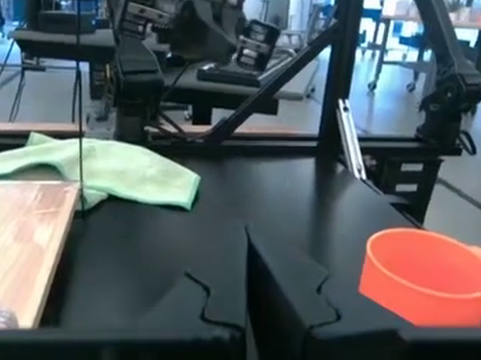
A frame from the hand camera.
Input: If someone looks at a mirrored copy of this photo, which side, right or left, should they search for the orange cup?
Output: left
Input: If you cut the picture in two and binned the half without the orange cup, which half, right or left, did you bin?
Output: left
